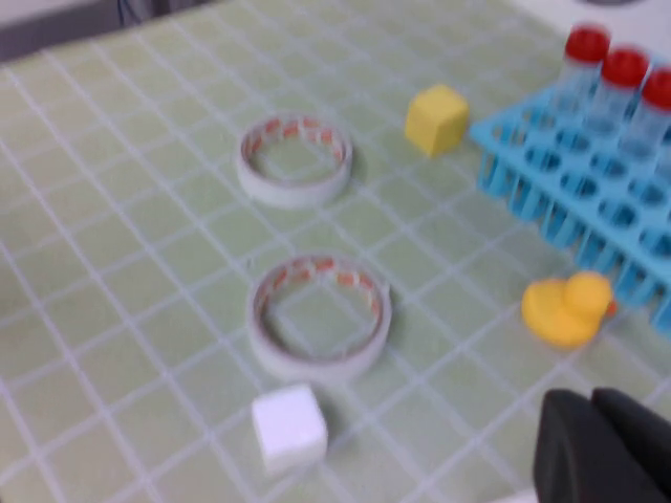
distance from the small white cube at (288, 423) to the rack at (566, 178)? 287 mm
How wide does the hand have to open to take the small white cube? 40 mm
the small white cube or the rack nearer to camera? The small white cube
